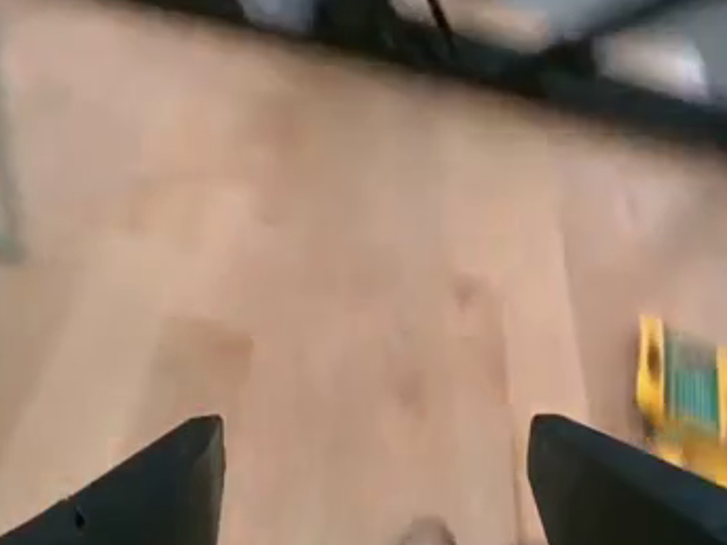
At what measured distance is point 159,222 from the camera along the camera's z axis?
388mm

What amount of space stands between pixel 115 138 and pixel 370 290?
18.8 cm

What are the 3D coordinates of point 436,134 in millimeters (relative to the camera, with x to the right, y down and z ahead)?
(52, -100, 513)

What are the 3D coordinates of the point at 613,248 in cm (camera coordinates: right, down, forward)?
(16.9, -1.6, 48.0)

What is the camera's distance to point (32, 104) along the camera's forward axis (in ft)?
1.40

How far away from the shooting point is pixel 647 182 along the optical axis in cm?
54.3

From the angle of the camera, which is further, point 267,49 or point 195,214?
point 267,49

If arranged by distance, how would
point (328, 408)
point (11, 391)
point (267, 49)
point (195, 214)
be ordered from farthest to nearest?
point (267, 49) > point (195, 214) > point (328, 408) > point (11, 391)

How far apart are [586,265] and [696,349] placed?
0.09 meters

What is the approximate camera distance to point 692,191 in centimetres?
55.0

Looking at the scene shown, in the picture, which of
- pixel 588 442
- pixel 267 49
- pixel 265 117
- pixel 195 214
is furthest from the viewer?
pixel 267 49

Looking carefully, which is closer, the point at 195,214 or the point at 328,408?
the point at 328,408

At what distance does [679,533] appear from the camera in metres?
0.07

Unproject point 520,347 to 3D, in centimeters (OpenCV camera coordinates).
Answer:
(8.9, 4.3, 39.7)

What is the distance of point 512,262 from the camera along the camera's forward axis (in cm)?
44.3

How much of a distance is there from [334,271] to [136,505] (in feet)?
1.08

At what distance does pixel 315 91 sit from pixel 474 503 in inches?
12.48

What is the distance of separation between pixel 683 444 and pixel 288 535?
219 millimetres

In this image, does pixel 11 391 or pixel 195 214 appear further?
pixel 195 214

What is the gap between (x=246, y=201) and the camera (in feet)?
1.37

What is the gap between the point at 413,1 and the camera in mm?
580

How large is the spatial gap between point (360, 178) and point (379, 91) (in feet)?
0.34

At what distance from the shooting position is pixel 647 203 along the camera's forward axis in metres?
0.52
